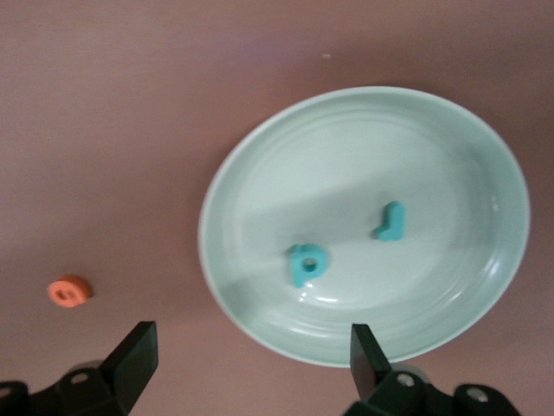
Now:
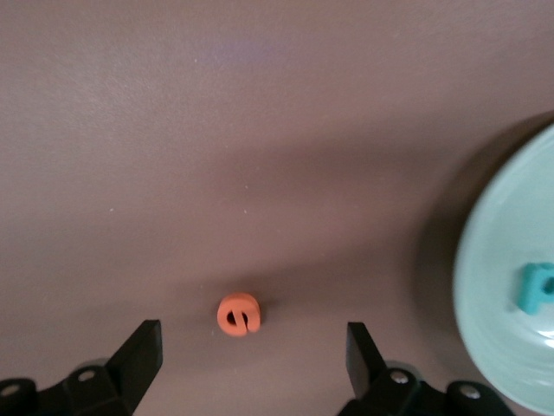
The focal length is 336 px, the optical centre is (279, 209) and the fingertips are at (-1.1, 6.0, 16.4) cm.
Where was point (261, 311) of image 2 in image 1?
[87, 288]
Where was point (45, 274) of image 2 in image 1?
out of view
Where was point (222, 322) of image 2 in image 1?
[55, 298]
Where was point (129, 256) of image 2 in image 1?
out of view
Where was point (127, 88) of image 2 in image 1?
out of view
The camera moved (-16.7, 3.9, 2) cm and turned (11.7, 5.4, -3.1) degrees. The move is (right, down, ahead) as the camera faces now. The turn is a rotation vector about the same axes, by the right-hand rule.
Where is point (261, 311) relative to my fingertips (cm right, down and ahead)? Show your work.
Same point in image 1: (87, 288)
Lens distortion: small
Corrected for the turn = (87, 288) rotated by (-11.7, -5.4, 3.1) degrees = (19, 360)
Parallax in x = 19 − 261 = -242 px
Pixels from centre = 19 − 279 = -260 px
Depth = (focal length × move right − pixels from centre × move ahead) / parallax = (336 × (-16.7) − (-260) × 2) / (-242) = (-5611.2 − (-520)) / (-242) = -5091.2 / (-242) = 21.0 cm
Right of the camera = (x − centre x) × depth / focal length = (261 − 279) × 21.0 / 336 = -1.1 cm
Down from the camera = (y − centre y) × depth / focal length = (311 − 209) × 21.0 / 336 = 6.4 cm
Offset = (right, down, depth) − fingertips = (-1.1, 6.4, 21.0) − (-1.1, 6.0, 16.4) = (0.0, 0.4, 4.6) cm
Between the fingers? no
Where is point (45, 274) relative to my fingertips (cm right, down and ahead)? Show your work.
Same point in image 1: out of view, so can't triangulate
Estimated depth ≈ 19.9 cm
Right of the camera = (x − centre x) × depth / focal length = (45 − 279) × 19.9 / 336 = -13.9 cm
Down from the camera = (y − centre y) × depth / focal length = (274 − 209) × 19.9 / 336 = 3.8 cm
Offset = (right, down, depth) − fingertips = (-13.9, 3.8, 19.9) − (-1.1, 6.0, 16.4) = (-12.8, -2.2, 3.5) cm
Between the fingers? no
